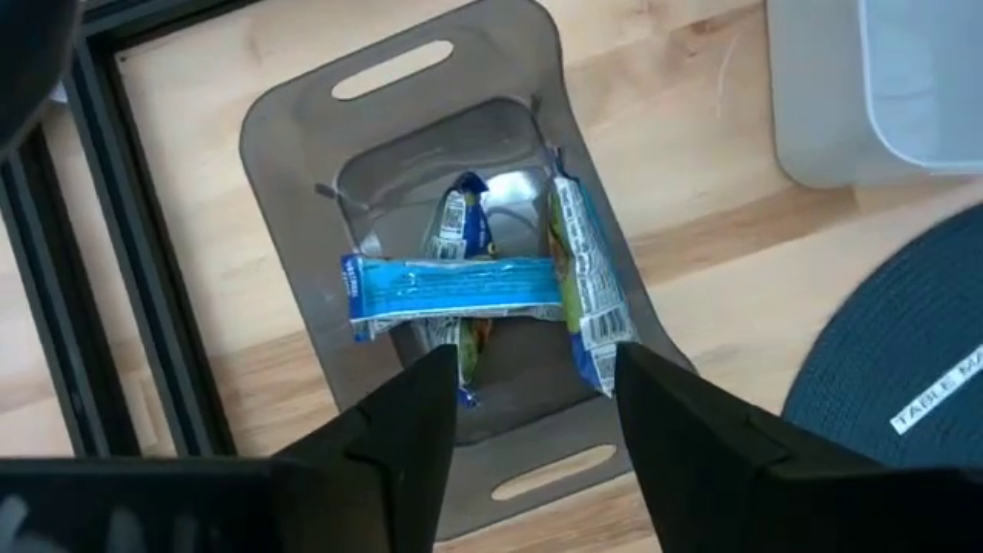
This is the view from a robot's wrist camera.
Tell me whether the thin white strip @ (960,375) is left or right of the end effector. Right
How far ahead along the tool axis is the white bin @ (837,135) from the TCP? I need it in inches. Approx. 4.9in
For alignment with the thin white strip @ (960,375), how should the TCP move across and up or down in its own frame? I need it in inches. Right 9.6in, down 3.3in
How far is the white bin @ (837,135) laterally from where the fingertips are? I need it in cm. Right 13.7cm
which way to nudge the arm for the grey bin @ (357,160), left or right Left
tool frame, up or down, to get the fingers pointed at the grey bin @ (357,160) Up
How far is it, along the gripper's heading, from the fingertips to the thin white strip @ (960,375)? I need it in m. Approx. 0.139m
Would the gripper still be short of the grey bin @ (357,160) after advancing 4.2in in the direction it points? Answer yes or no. Yes
